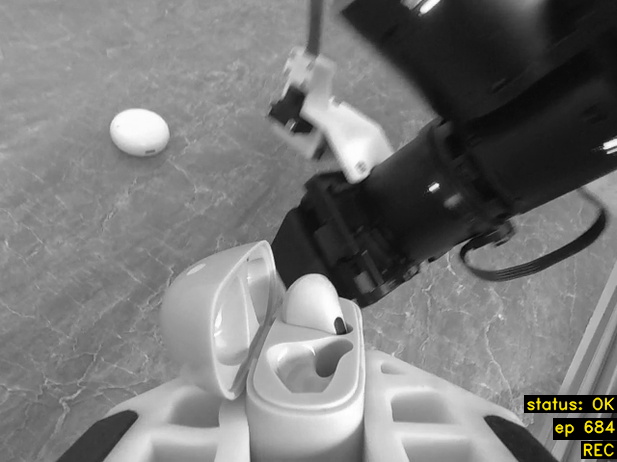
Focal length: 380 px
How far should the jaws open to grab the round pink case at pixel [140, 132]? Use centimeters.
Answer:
5
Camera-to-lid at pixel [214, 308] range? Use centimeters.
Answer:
6
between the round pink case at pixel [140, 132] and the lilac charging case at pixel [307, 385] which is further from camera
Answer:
round pink case
